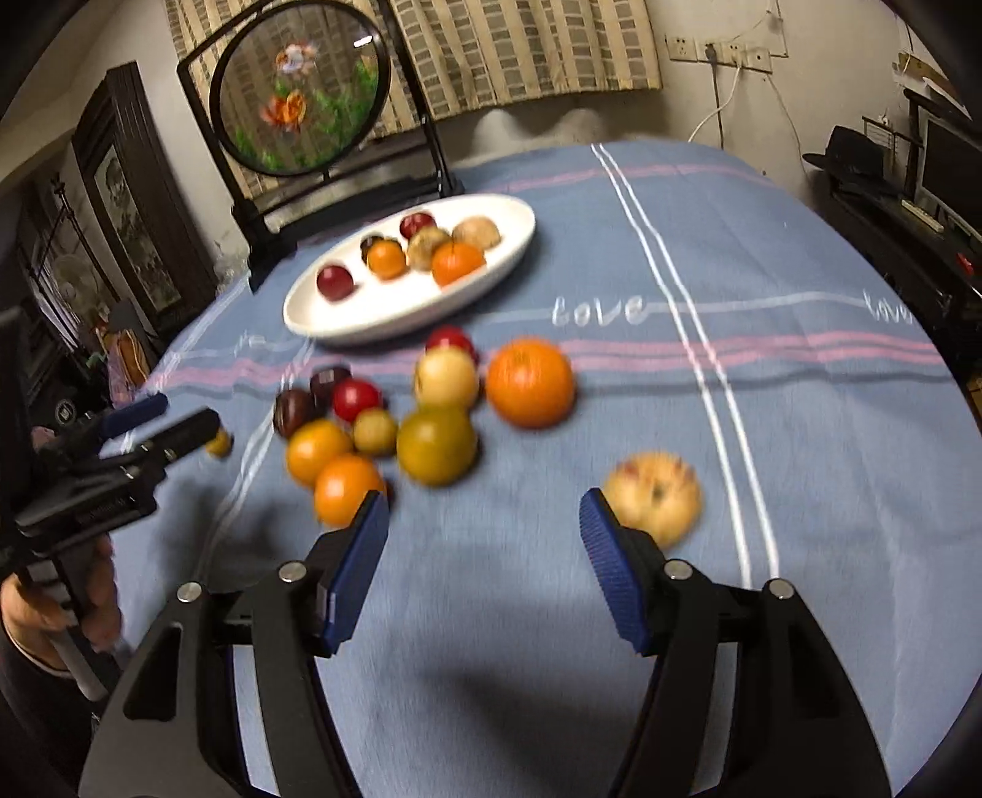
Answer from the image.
<question>To crop the large orange located at 529,383 out of this picture while leaving the smaller orange located at 345,480 in, which edge, right or left, should the crop come from? Format: JSON</question>
<answer>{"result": "right"}</answer>
<question>Between the large orange located at 529,383 and the smaller orange located at 345,480, which would max() with key set to pixel x return, the smaller orange located at 345,480 or the large orange located at 529,383? Format: JSON</question>
<answer>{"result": "the large orange"}</answer>
